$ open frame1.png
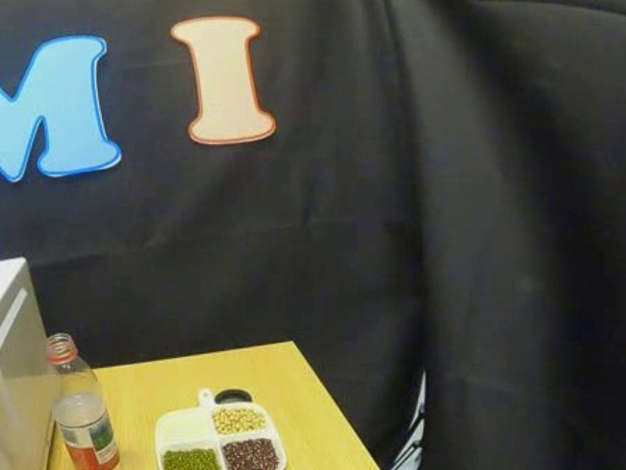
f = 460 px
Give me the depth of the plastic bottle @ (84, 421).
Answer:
38 centimetres
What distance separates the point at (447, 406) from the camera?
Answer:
80 centimetres
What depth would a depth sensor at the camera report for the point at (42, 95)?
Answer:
64 centimetres
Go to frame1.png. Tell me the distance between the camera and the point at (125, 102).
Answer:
70 centimetres
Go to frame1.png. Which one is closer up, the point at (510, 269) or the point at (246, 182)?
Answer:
The point at (510, 269)
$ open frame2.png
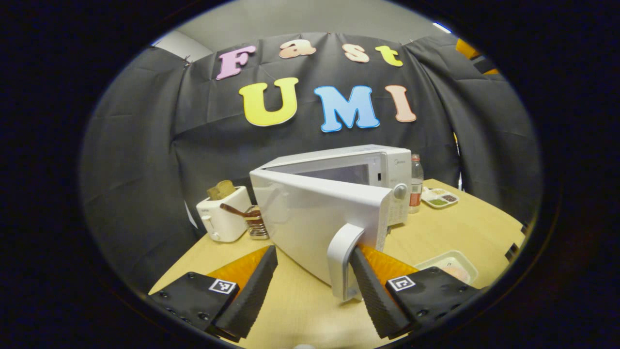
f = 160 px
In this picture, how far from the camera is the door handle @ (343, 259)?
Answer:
12 centimetres
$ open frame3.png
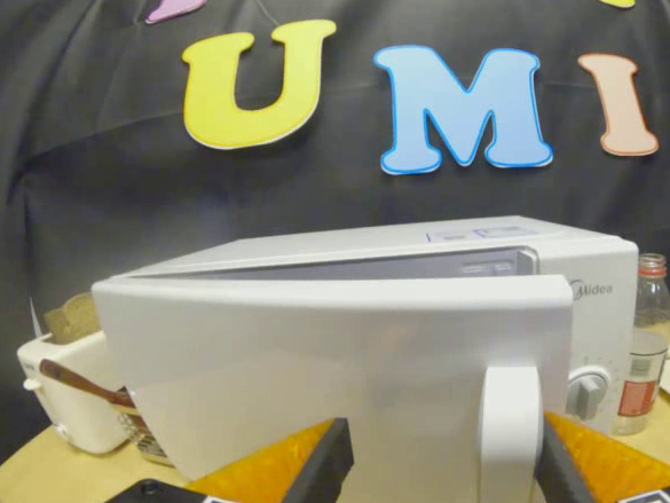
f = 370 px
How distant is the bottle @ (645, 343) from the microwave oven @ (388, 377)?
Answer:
29 centimetres
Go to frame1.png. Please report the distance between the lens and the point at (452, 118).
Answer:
77 centimetres
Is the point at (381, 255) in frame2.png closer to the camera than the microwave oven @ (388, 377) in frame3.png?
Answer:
Yes
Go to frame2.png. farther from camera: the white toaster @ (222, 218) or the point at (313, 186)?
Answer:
The white toaster @ (222, 218)
